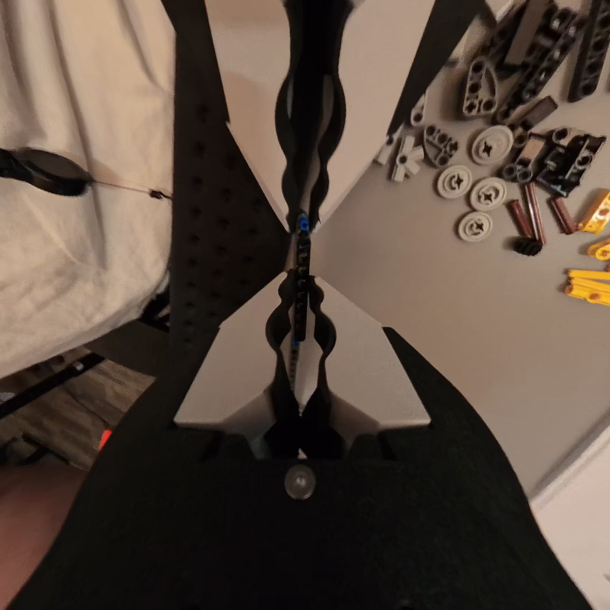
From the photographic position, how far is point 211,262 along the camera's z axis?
214mm

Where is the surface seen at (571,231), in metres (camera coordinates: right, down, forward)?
(0.156, -0.043, 0.149)

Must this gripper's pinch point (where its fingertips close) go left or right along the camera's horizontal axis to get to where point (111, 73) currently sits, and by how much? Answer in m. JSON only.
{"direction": "left", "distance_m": 0.135}

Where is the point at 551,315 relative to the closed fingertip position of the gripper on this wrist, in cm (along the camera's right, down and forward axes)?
(16.9, 2.3, 2.2)

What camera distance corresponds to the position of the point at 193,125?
17.3 centimetres

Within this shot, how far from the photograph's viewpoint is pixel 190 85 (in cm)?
16.3

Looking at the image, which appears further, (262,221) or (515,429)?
(515,429)

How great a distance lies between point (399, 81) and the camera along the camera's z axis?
8.6cm

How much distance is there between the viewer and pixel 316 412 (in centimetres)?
8.8

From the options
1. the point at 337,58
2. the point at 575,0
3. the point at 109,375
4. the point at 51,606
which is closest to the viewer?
the point at 51,606

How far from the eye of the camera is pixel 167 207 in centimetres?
22.9

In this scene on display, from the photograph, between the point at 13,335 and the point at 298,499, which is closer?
the point at 298,499

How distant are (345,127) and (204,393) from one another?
4.16 inches

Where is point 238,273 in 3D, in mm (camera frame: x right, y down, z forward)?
(-55, -26, 212)

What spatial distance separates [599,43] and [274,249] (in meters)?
0.196

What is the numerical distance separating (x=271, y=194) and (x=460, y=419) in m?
0.116

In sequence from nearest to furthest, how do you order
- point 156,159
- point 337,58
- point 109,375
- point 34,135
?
point 337,58 → point 34,135 → point 156,159 → point 109,375

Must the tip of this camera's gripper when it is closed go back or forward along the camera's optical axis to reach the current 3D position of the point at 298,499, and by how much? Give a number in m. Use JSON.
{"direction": "back", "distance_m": 0.105}

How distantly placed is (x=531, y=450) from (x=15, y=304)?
0.419 m

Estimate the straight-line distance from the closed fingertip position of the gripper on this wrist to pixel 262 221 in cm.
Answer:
6.6

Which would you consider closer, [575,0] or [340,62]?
[340,62]

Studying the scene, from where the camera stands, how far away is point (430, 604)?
36 millimetres

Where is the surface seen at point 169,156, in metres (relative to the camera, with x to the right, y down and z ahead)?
(-0.111, -0.122, 0.210)

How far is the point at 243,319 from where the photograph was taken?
10.0 centimetres

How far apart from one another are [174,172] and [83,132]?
0.235 feet

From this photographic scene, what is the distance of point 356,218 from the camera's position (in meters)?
0.186

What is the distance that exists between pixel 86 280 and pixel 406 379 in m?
0.255
